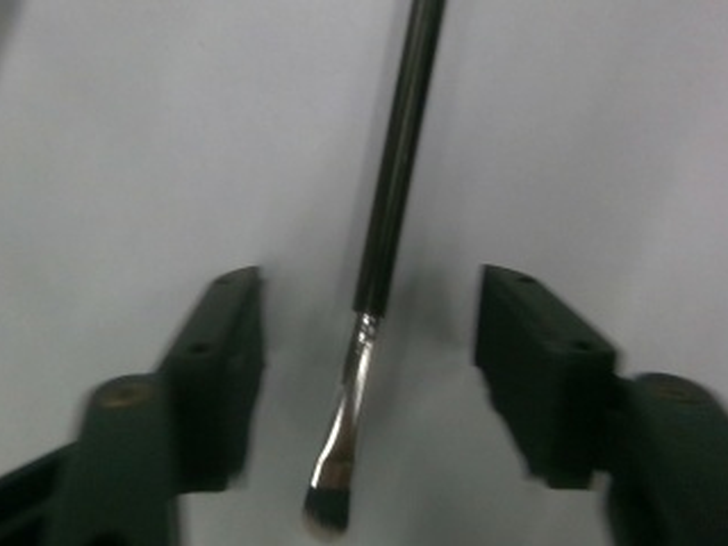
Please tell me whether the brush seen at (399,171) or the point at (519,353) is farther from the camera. It would be the brush seen at (399,171).
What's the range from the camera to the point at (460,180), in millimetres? Roughly 114 mm.
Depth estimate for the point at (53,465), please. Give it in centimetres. It's roughly 6 cm from the lens.
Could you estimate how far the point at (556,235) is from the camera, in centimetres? I'd estimate 12 cm.
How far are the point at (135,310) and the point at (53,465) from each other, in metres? Somewhere around 0.06 m.
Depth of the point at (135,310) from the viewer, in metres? 0.11 m from the camera.
